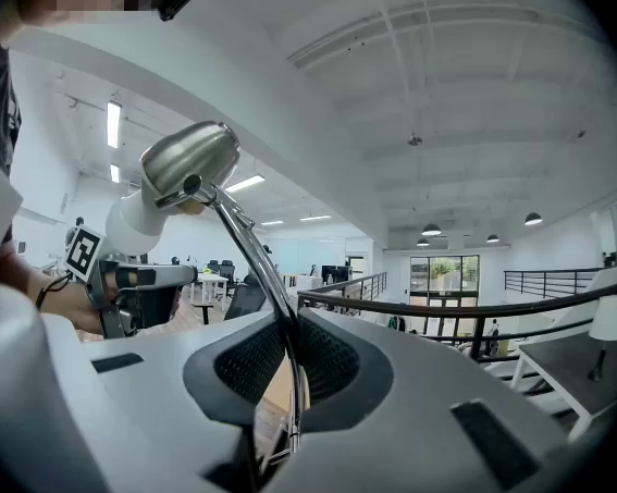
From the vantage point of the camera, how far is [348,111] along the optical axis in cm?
212.9

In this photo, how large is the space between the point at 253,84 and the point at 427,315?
222.2 centimetres

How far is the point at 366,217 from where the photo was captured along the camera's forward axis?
378.5 cm

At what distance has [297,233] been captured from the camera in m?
6.779

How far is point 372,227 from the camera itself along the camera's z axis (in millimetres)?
4474

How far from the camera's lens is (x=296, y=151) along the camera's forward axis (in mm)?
1416

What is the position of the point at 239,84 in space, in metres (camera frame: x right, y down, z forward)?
(-0.485, -1.181, 0.815)

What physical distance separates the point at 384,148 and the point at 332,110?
5.242ft

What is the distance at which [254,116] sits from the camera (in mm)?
967

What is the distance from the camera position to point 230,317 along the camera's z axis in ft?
5.799

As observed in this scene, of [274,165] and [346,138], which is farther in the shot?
[346,138]

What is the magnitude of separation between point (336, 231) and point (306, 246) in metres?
1.345

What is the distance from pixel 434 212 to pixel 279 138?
22.486ft

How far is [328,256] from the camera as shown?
20.551ft

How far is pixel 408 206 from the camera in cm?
558.1

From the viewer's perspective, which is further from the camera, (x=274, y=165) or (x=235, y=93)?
(x=274, y=165)

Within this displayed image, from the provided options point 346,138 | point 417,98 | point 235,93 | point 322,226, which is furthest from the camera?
point 322,226

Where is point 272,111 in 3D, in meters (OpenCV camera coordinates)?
(-0.290, -1.140, 1.112)

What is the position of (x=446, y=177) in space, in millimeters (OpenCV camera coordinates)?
(3818, -1783, 3572)

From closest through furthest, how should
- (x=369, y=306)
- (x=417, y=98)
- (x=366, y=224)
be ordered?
(x=369, y=306) < (x=417, y=98) < (x=366, y=224)

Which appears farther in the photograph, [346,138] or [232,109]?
[346,138]

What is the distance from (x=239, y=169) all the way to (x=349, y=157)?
299.7 cm

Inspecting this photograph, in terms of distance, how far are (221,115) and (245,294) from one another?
181.8cm
